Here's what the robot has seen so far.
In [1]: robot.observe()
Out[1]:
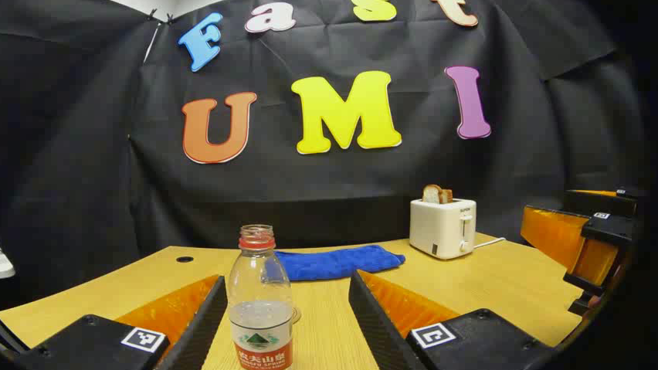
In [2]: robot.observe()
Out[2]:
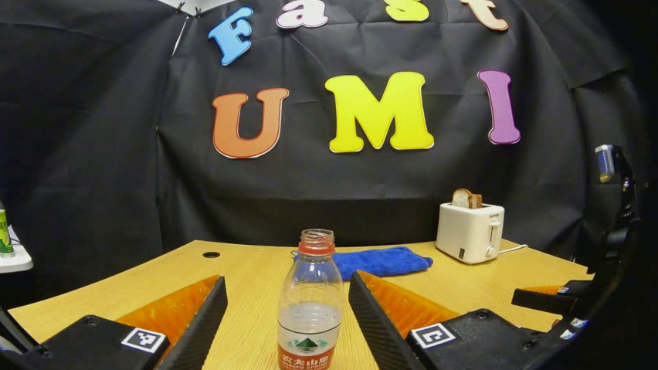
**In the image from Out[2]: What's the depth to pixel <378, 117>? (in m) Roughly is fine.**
0.74 metres.

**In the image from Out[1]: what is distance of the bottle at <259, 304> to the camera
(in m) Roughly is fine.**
0.16 metres.

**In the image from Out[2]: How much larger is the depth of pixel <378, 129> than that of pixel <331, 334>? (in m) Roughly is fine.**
0.57 metres.

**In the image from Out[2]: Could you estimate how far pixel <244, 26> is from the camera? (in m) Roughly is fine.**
0.85 metres.

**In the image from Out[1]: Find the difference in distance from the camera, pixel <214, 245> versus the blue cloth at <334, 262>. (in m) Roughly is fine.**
0.20 metres.

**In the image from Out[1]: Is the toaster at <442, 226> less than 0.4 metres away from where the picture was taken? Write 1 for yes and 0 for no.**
0

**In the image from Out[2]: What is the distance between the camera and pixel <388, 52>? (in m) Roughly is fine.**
0.75 metres.

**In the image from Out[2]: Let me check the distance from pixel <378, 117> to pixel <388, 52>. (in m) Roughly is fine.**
0.30 metres.

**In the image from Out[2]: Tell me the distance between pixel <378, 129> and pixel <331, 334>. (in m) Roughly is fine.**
0.68 metres.

